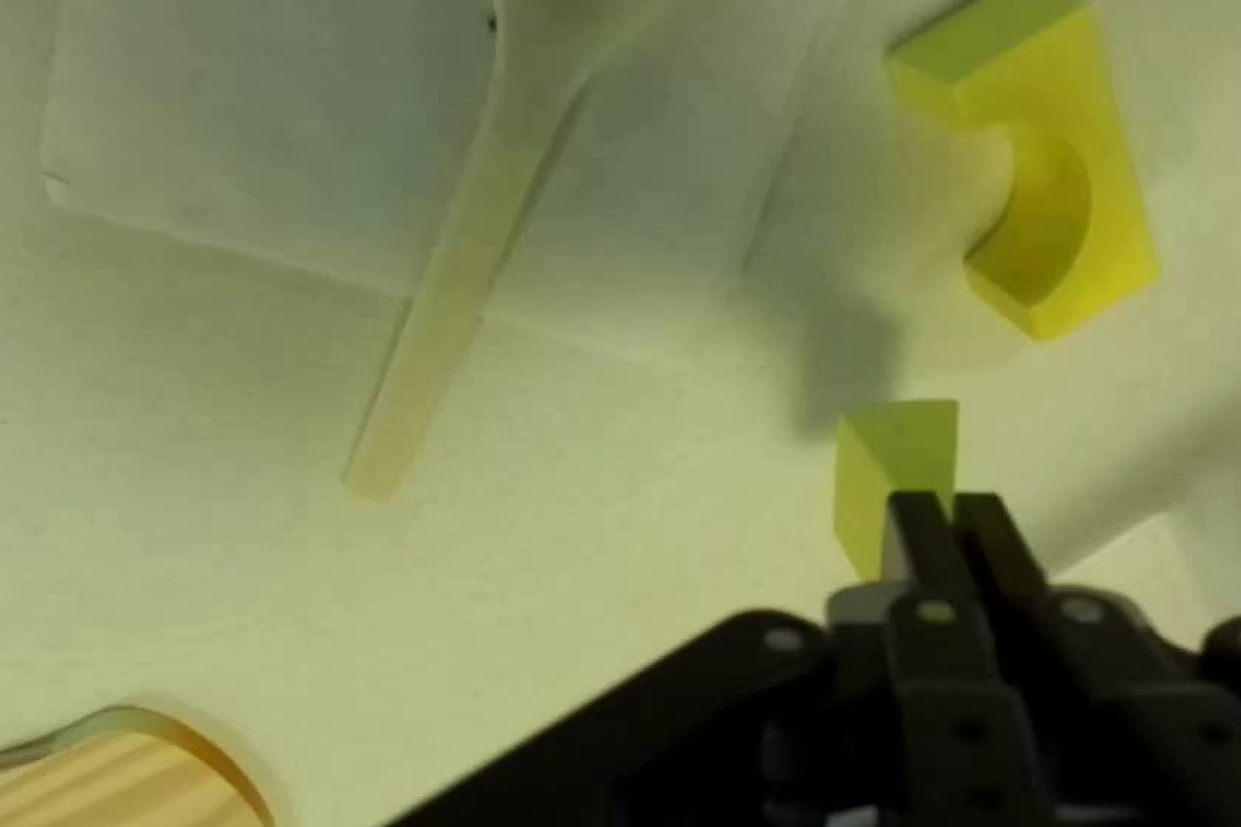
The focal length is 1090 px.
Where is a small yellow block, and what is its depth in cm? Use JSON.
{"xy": [1002, 67], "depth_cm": 19.4}
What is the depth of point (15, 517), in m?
0.208
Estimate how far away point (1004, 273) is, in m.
0.234
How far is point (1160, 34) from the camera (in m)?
0.232
